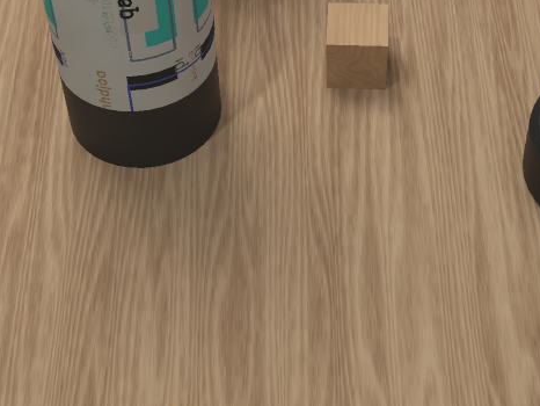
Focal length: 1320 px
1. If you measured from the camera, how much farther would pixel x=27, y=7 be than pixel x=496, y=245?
It's 4.4 inches deeper.
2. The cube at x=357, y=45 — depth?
Estimated at 25.6 inches.
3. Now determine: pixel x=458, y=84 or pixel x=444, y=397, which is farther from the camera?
Pixel x=458, y=84 is more distant.
